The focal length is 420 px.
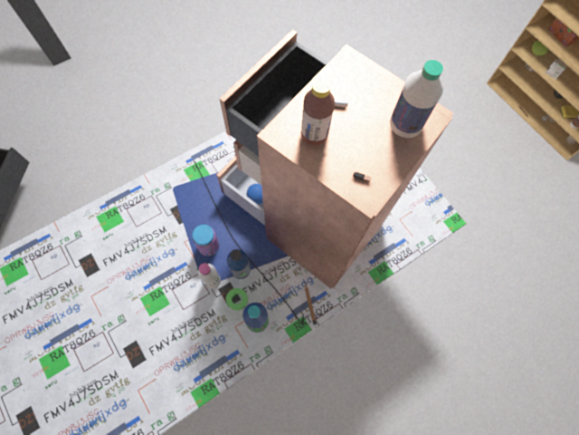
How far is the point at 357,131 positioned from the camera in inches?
30.87

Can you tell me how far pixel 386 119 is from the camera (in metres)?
0.796

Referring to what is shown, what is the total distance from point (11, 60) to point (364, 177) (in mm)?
2482

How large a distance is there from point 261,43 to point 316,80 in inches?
78.56

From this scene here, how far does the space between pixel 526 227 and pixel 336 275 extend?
1432 mm

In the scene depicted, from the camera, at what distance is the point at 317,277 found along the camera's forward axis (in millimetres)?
1276

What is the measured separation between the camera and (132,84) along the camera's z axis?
92.29 inches

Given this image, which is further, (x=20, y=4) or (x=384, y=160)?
(x=20, y=4)

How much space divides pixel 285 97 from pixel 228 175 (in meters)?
0.374

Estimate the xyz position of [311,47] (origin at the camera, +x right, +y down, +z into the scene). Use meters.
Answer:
(0.130, -0.989, 2.470)

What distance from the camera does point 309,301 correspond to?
1251 mm

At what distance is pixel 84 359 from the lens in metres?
1.191

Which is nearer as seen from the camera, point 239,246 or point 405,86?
point 405,86

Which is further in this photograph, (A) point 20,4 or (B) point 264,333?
(A) point 20,4

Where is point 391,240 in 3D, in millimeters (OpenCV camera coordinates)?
(323, 73, 1337)

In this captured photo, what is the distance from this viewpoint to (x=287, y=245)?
122.4 cm

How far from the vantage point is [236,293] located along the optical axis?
1.247 metres

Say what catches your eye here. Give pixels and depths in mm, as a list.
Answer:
- ball (255, 193): 1293 mm
- jar (205, 240): 1204 mm
- bottle (417, 100): 684 mm
